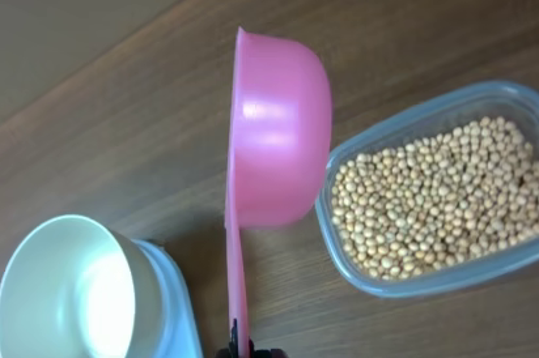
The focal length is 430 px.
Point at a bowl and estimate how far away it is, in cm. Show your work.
Pixel: (496, 97)
Edge pixels: (415, 106), (487, 279)
Span in pixels = √((487 − 415)² + (279 − 106)²) = 187 px
True span ≈ 12.3 cm
Distance from the camera = focal length × true span ÷ span in pixels = 430 × 12.3 ÷ 187 = 28.3 cm
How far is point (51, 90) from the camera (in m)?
0.589
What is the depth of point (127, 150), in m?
0.504
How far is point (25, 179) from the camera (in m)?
0.579
